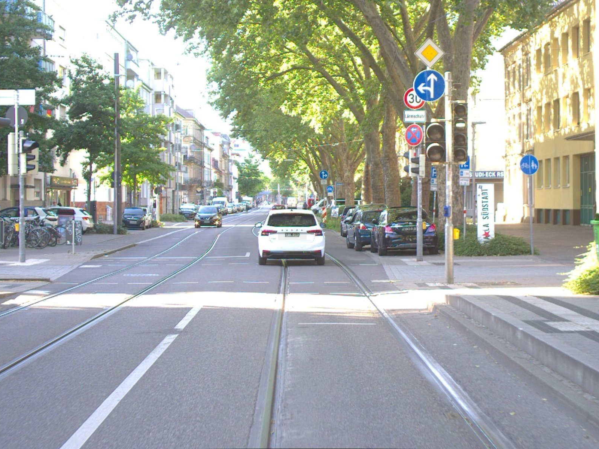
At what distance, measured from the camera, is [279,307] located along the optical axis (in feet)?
63.8

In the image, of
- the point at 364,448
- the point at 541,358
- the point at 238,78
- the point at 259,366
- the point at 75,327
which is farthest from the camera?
the point at 238,78

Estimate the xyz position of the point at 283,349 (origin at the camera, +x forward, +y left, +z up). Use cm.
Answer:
(1393, 17, -135)

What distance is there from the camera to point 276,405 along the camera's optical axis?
33.1 feet

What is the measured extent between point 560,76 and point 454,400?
69.5 m

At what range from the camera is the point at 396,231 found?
125ft

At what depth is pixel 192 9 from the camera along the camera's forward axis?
4054 cm

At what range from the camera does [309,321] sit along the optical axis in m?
17.0

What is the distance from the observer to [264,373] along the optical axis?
38.5ft

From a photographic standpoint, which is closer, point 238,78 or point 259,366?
point 259,366

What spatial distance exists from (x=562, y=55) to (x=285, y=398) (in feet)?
226

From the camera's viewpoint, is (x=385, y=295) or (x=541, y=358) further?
(x=385, y=295)

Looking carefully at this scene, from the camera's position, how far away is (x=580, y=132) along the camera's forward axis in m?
72.0

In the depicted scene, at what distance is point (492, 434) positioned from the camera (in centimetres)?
862

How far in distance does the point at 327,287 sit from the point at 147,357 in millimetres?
11586

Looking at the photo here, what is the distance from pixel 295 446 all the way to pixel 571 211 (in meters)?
69.6

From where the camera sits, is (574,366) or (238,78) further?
(238,78)

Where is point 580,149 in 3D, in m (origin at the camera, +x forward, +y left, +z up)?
(72.15, -15.84, 4.21)

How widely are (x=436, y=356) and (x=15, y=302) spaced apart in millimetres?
9408

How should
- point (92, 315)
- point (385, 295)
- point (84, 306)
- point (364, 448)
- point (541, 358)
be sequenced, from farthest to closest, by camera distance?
point (385, 295), point (84, 306), point (92, 315), point (541, 358), point (364, 448)

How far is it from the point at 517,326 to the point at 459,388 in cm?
210

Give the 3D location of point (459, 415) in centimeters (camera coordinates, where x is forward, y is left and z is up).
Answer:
(956, -119, -141)

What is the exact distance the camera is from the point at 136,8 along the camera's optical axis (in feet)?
137
